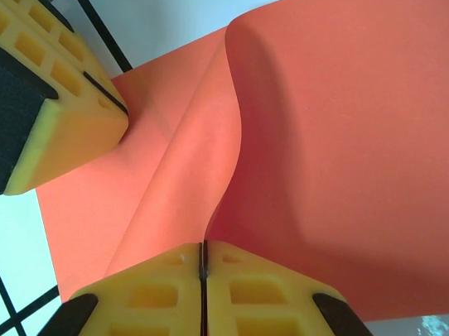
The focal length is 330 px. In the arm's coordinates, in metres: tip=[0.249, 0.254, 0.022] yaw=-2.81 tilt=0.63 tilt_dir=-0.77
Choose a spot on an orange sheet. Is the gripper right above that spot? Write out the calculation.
Orange sheet: pixel (305, 124)
Going straight down, the gripper lands at: (216, 250)
Gap right in the image ≈ 0.029 m
Gap up in the image ≈ 0.039 m
Image right, in the arm's axes = (cos(yaw), sin(yaw)) = (cos(-2.81), sin(-2.81)) = (-0.946, -0.326)
Image up, in the arm's axes = (-sin(yaw), cos(yaw)) = (0.326, -0.946)
Move = gap right · image right + gap up · image up = 0.029 · (-0.946, -0.326) + 0.039 · (0.326, -0.946) = (-0.015, -0.046) m
New position = tip + move = (0.249, 0.254) + (-0.015, -0.046) = (0.234, 0.208) m
Length of the move = √((-0.015)² + (-0.046)²) = 0.048 m
Lined up (within 0.02 m)? 0.048 ≥ 0.02, so no
